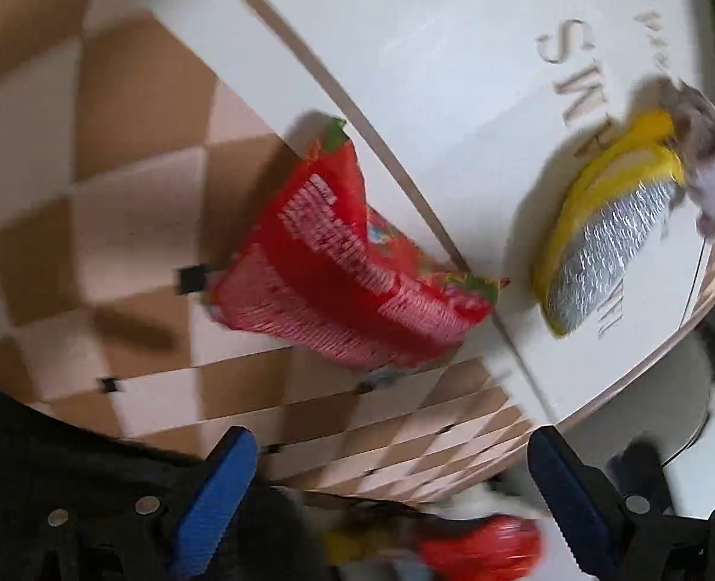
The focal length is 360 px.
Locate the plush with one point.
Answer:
[711, 156]

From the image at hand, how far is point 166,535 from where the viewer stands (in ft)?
0.191

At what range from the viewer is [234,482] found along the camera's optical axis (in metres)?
0.091

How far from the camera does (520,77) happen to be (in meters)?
0.116

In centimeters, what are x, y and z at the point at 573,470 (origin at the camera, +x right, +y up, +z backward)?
(5.7, -4.7, -7.4)

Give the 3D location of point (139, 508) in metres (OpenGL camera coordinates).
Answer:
(-0.053, -0.049, -0.062)

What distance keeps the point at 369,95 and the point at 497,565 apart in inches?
82.96

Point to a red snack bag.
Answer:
(353,280)

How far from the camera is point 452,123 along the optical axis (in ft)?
0.410

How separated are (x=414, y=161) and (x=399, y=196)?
0.052ft

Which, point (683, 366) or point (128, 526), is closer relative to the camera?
point (128, 526)

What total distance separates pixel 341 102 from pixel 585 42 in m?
0.113

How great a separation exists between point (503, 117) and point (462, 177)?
0.105ft

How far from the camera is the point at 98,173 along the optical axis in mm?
98

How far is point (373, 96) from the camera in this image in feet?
0.368

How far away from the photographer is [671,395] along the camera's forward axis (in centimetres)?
36.4

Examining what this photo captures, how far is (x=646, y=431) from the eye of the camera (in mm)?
372
